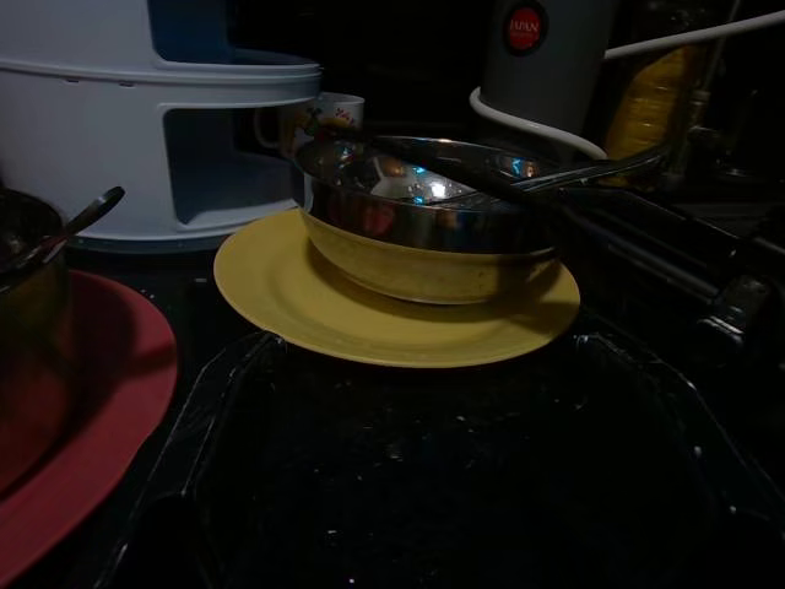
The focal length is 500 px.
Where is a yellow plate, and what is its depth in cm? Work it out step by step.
Location: (369, 318)
Edge pixels: (213, 263), (564, 332)
Span in the image = sqrt((564 - 213)**2 + (332 - 263)**2) = 358 px
True span ~ 19.2 cm
Distance from the camera = focal length * true span / span in the image = 500 * 19.2 / 358 = 26.8 cm
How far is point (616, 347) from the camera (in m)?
0.09
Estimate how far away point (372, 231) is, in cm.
23.7
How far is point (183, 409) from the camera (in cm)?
7.9
